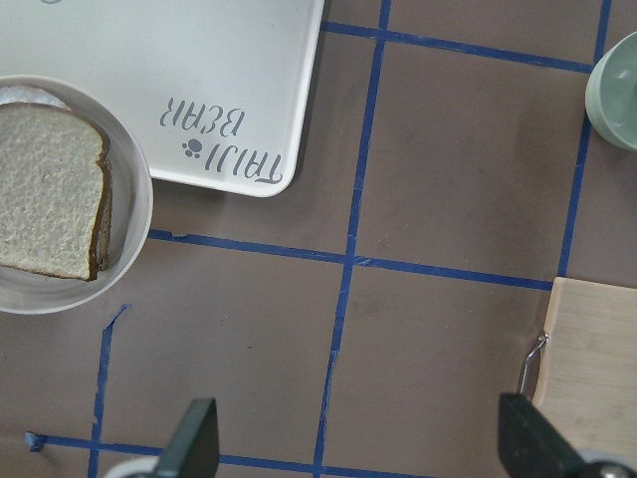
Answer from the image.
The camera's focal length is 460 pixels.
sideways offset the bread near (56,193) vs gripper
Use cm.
left by 21.1 centimetres
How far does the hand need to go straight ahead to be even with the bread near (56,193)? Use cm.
19.5 centimetres
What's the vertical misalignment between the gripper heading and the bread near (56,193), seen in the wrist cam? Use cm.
up by 7.1 centimetres
